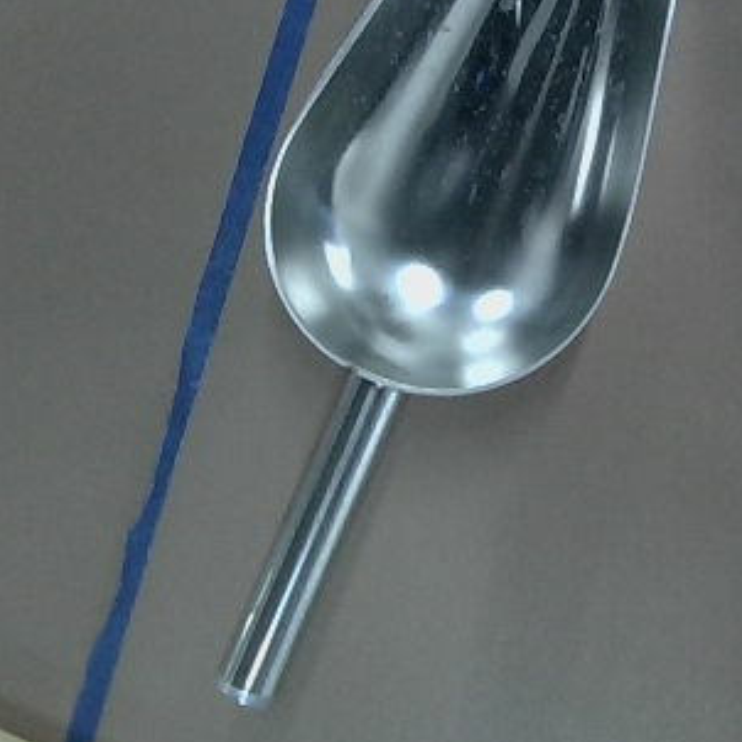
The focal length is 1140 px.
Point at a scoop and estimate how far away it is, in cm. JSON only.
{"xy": [460, 160], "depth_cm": 32.6}
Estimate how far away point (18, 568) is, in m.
0.383
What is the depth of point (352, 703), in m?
0.364
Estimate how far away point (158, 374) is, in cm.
37.1
